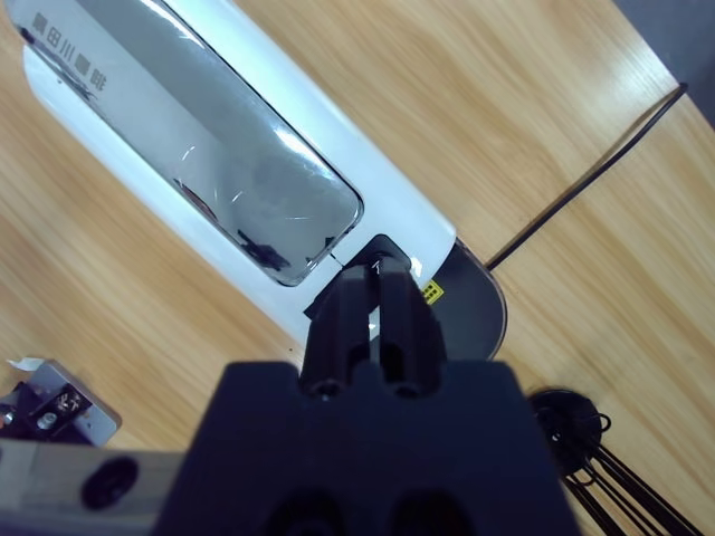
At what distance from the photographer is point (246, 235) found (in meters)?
0.14

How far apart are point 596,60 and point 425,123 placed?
0.19 metres

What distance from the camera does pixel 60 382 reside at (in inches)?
14.08

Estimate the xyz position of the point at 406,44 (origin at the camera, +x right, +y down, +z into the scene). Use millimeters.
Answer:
(39, -240, 330)

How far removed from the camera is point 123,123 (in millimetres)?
130

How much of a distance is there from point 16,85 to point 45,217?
0.14 m

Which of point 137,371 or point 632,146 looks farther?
point 137,371

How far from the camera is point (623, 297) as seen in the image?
366mm

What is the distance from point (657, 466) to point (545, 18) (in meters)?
0.53

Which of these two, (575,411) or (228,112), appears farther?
(575,411)

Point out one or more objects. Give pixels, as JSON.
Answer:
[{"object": "black cable", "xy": [580, 184]}]

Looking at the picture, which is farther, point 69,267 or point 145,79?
point 69,267

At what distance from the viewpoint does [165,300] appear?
358 millimetres

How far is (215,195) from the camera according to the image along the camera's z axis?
5.28 inches

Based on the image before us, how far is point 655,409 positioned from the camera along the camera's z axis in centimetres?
38.5

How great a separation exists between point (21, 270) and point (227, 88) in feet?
1.30

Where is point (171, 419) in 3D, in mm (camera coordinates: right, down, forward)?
(-222, 154, 376)

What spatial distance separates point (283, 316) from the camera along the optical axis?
0.15 metres
